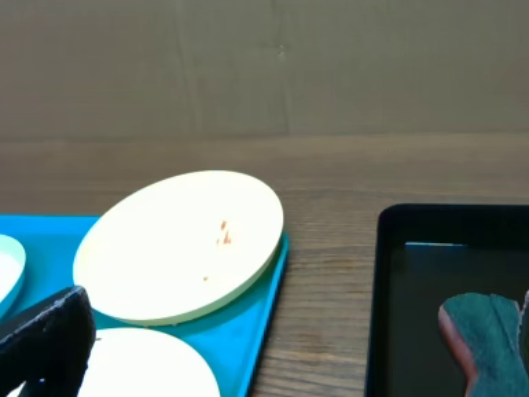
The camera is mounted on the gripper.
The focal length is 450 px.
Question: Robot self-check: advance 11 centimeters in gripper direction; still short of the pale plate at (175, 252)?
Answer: yep

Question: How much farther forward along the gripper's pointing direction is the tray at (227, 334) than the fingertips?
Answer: 16.6 centimeters

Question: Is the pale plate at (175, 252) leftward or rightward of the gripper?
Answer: left

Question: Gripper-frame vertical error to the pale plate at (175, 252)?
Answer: down 18.3 centimeters

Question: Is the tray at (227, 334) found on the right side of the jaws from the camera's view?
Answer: nope

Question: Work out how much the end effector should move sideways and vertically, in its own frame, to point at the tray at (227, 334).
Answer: left 5.7 centimeters, down 18.7 centimeters

